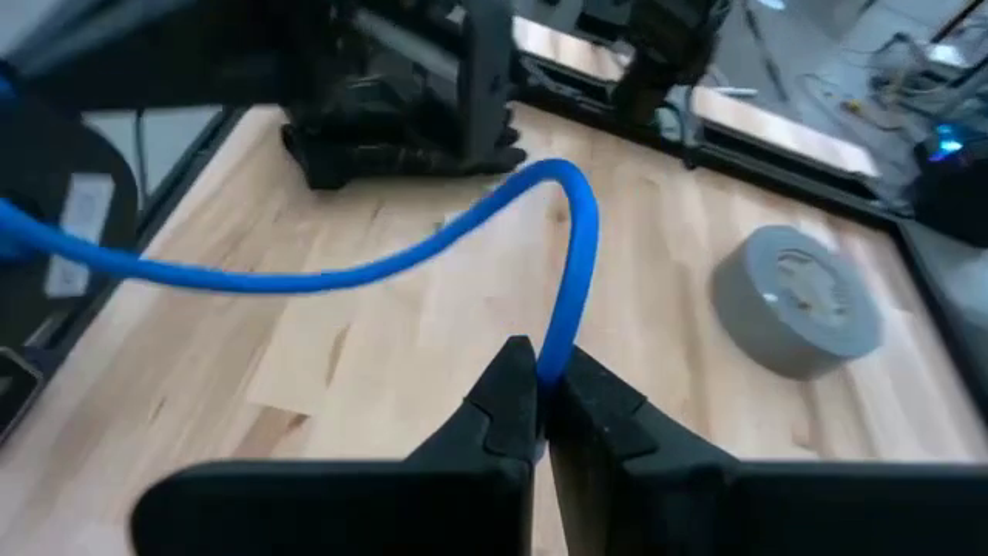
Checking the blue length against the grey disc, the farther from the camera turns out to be the grey disc.
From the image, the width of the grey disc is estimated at 5 inches.
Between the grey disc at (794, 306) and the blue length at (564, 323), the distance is 16 inches.
